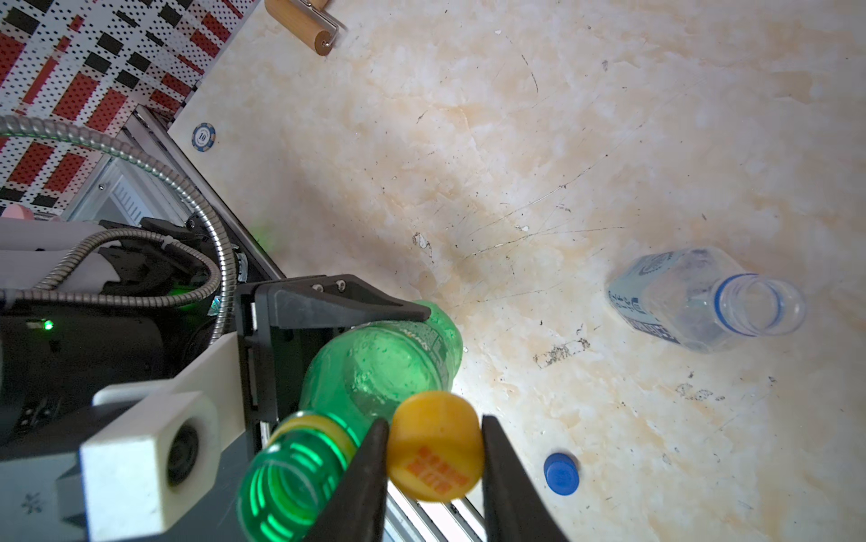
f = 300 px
Prompt: Does the yellow cap near x=435, y=453 stretch wider than 5 cm? Answer yes or no.
Response: No.

